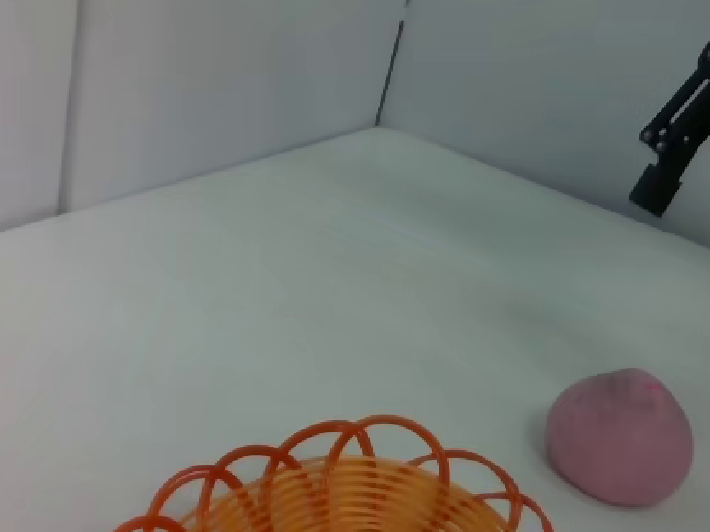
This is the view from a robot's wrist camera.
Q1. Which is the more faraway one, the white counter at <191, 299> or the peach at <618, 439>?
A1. The white counter is deeper.

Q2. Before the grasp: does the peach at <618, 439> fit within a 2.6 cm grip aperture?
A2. No

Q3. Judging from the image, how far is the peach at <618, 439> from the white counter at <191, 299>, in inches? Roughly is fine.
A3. ~9 in

